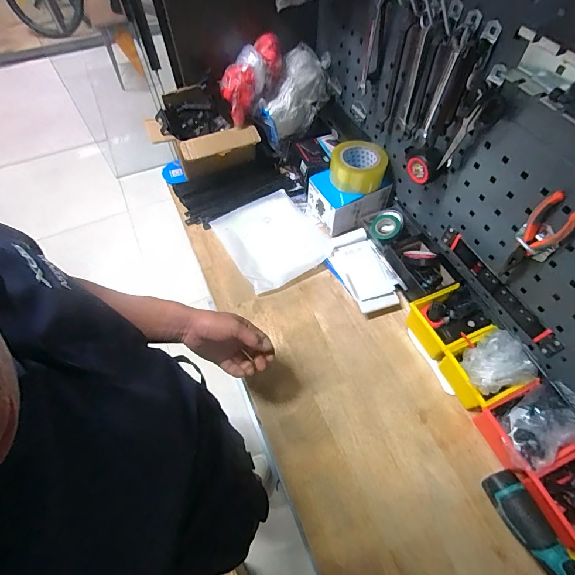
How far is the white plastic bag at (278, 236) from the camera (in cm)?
81.7
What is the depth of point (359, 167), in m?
0.748
